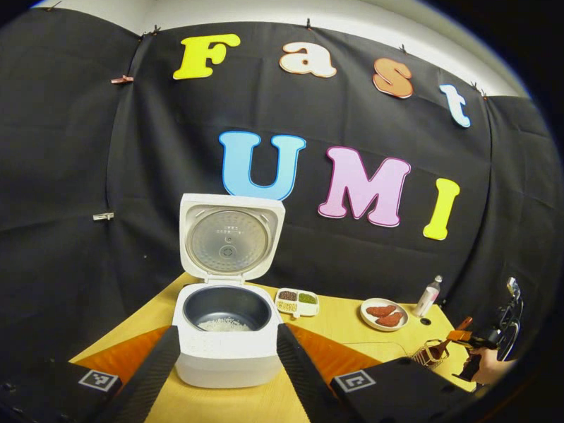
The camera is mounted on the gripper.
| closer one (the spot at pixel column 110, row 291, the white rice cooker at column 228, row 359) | the white rice cooker at column 228, row 359 |
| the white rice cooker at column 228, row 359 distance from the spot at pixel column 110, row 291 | 905 millimeters |
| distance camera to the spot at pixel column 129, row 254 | 852 millimeters |
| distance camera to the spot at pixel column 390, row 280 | 861 millimeters |
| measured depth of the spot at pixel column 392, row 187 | 811 millimeters |
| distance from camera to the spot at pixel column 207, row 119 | 783 millimeters |
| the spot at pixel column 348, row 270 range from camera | 872 millimeters |
